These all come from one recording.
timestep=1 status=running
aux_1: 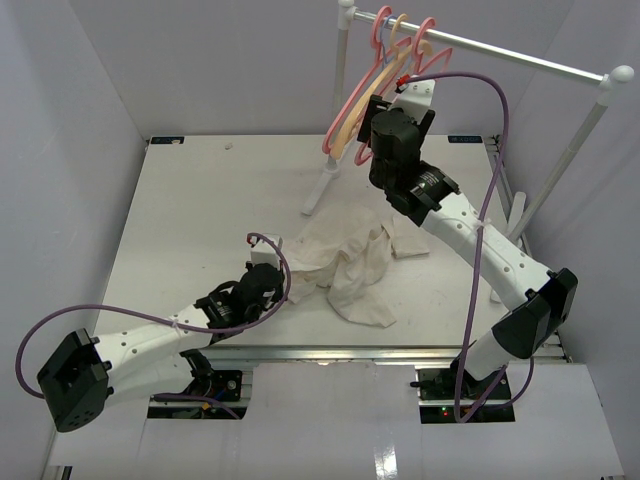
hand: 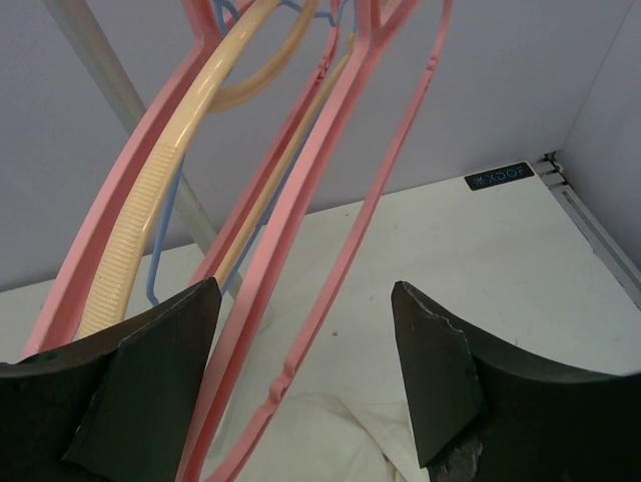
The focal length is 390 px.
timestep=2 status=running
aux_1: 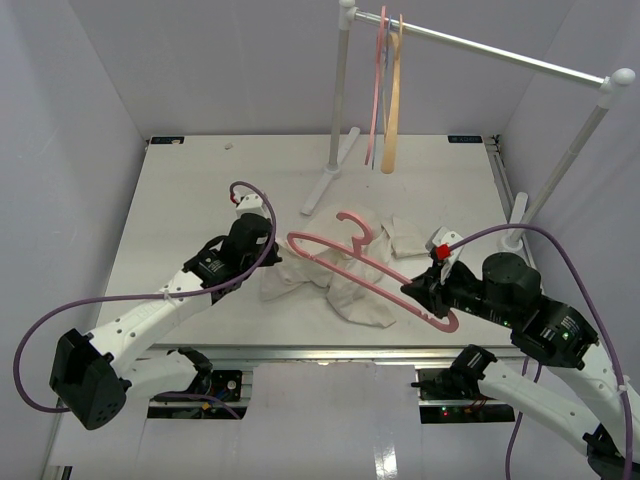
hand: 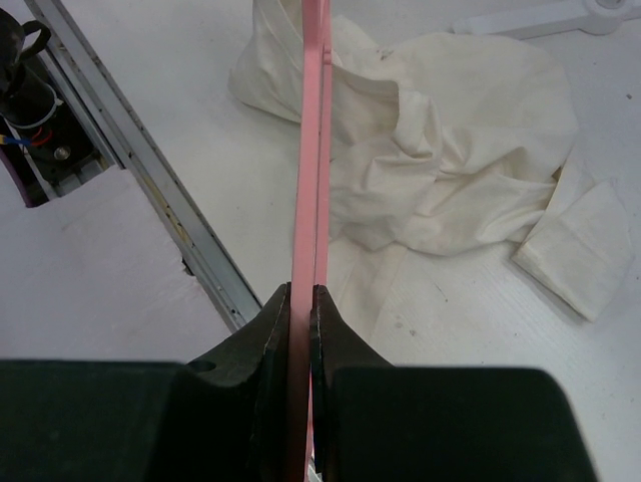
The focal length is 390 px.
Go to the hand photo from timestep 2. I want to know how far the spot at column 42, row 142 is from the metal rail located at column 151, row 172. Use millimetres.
132 mm.
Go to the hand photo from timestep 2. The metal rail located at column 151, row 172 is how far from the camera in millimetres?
471 mm.
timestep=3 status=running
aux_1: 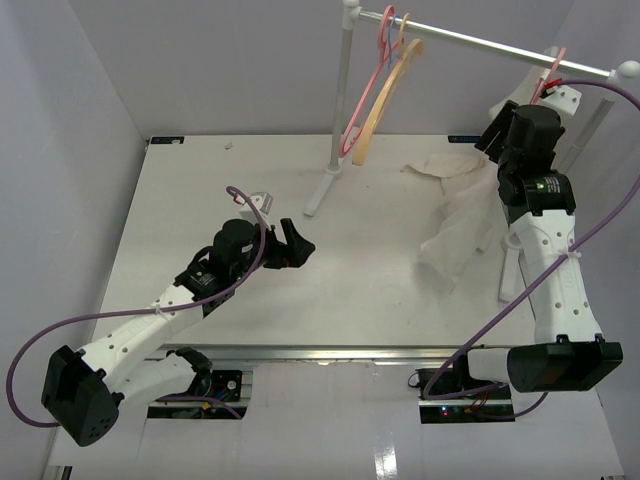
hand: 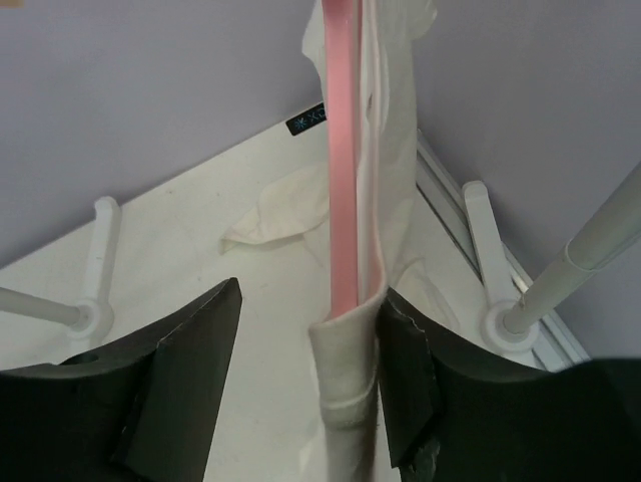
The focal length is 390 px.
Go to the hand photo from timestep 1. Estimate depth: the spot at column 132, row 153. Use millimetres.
171 mm.
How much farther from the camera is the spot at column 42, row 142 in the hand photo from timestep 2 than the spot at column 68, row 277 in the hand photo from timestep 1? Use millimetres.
310 mm.
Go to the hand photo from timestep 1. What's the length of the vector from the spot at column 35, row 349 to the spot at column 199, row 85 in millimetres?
120 mm.
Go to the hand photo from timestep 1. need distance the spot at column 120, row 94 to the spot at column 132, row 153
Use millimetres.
108 mm.
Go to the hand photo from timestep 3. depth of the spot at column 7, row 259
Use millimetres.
628 mm.
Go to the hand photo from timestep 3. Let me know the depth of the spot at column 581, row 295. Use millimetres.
423 mm.
